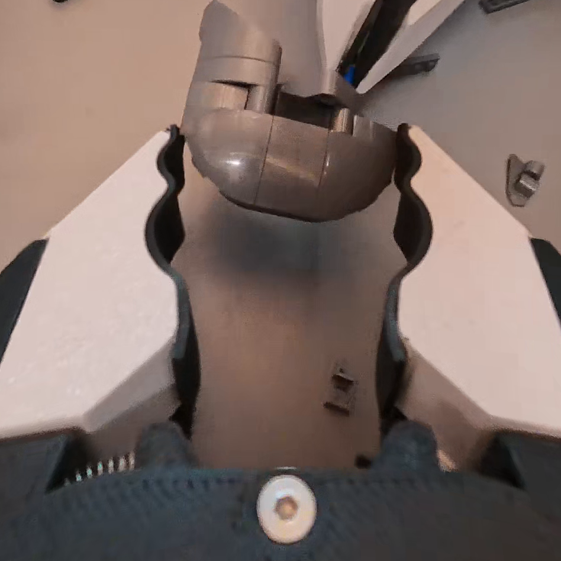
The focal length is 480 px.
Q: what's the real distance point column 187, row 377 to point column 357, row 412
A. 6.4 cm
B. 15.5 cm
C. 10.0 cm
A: C.
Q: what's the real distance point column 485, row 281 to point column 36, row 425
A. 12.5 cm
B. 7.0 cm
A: B.
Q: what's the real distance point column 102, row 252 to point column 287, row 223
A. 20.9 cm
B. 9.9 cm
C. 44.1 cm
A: B.
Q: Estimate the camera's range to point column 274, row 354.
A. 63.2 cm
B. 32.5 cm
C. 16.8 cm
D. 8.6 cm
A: C.
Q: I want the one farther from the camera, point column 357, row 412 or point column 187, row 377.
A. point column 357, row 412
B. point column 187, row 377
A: A.
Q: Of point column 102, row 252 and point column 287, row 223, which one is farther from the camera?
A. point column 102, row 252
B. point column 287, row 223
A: B.
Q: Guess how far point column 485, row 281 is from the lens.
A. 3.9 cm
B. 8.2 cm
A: B.
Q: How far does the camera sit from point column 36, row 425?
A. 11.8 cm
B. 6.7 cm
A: B.
